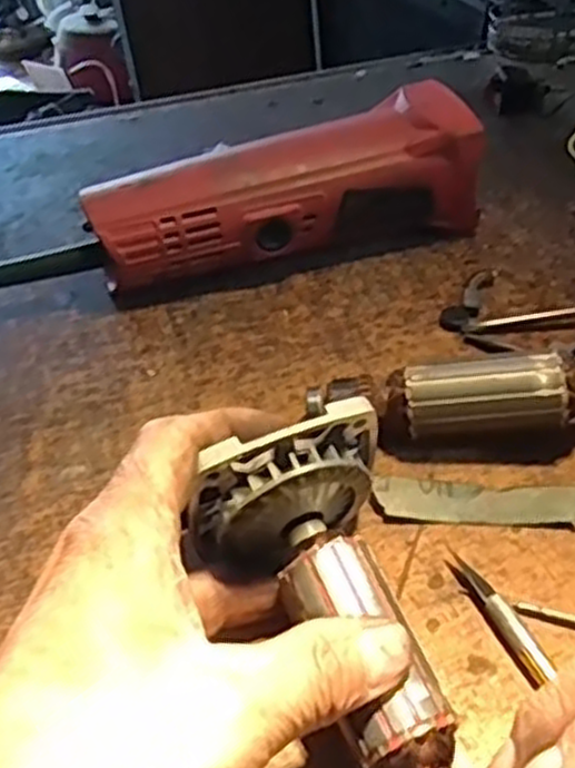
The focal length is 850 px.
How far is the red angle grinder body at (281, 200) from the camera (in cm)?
43.5
